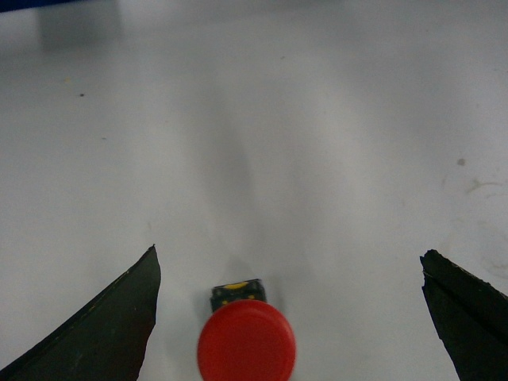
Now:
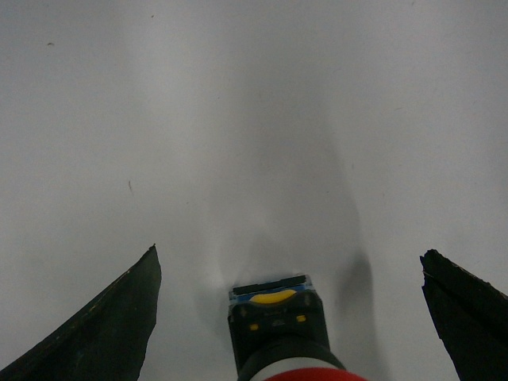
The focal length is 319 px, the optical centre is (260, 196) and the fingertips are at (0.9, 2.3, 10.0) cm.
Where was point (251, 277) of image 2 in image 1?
[227, 280]
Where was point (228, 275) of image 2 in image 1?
[211, 279]
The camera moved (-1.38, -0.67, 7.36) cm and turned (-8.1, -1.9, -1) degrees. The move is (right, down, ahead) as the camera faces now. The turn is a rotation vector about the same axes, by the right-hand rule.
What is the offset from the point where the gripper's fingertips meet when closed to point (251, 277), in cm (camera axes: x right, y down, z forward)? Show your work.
In image 1: (227, 280)
Lens distortion: small
With the camera's turn undone = (227, 280) rotated by (8.1, 1.9, 1) degrees = (237, 233)
Disparity in y = 233 - 277 = -44 px
Pixels from centre = 233 - 196 = 37 px
Depth = (focal length * move down - pixels from centre * move ahead) / disparity = (319 * (-0.67) - 37 * 7.36) / (-44) = (-213.73 - 272.32) / (-44) = -486.05 / (-44) = 11.0 cm
Right of the camera = (x - centre x) * depth / focal length = (251 - 260) * 11.0 / 319 = -0.3 cm
Down from the camera = (y - centre y) * depth / focal length = (277 - 196) * 11.0 / 319 = 2.8 cm
Offset = (right, down, depth) - fingertips = (-0.3, 2.8, 11.0) - (0.9, 2.3, 10.0) = (-1.2, 0.5, 1.0) cm
Between the fingers? maybe
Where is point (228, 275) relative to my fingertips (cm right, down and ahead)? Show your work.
In image 1: (211, 279)
Lens distortion: small
With the camera's turn undone = (211, 279) rotated by (8.1, 1.9, 1) degrees = (222, 231)
Disparity in y = 231 - 275 = -44 px
Pixels from centre = 231 - 196 = 35 px
Depth = (focal length * move down - pixels from centre * move ahead) / disparity = (319 * (-0.67) - 35 * 7.36) / (-44) = (-213.73 - 257.6) / (-44) = -471.33 / (-44) = 10.7 cm
Right of the camera = (x - centre x) * depth / focal length = (228 - 260) * 10.7 / 319 = -1.1 cm
Down from the camera = (y - centre y) * depth / focal length = (275 - 196) * 10.7 / 319 = 2.6 cm
Offset = (right, down, depth) - fingertips = (-1.1, 2.6, 10.7) - (0.9, 2.3, 10.0) = (-2.0, 0.3, 0.7) cm
Between the fingers? yes
